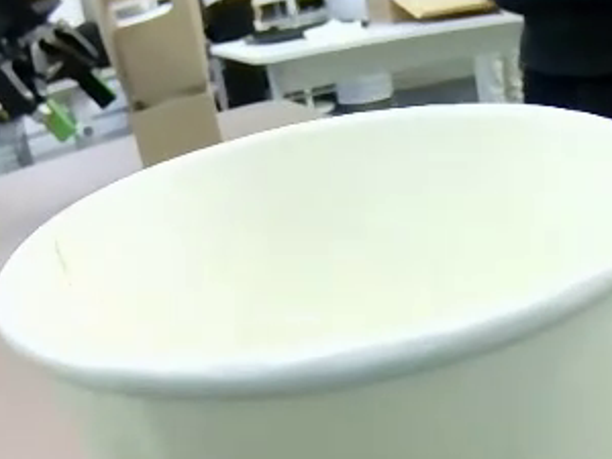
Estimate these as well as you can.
Need depth of the cup @ column 366, row 396 from the camera.
Around 6.0 cm.
Need depth of pixel column 343, row 268 from the camera.
Around 13.8 cm.
Need depth of pixel column 243, row 58 from the camera.
Around 187.8 cm.
Need depth of pixel column 374, row 170 from the camera.
Around 13.5 cm.
